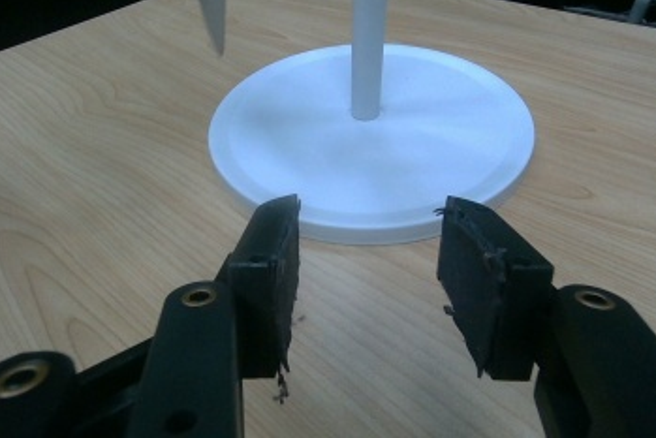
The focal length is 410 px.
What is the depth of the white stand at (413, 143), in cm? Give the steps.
Actual span ≈ 19.8 cm
Edges: (209, 143), (534, 143)
Span in the image = 534 - 209 = 325 px
Depth = focal length * actual span / span in the image = 410 * 19.8 / 325 = 25.0 cm
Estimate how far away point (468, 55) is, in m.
0.346
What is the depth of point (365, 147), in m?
0.250
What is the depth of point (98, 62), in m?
0.381
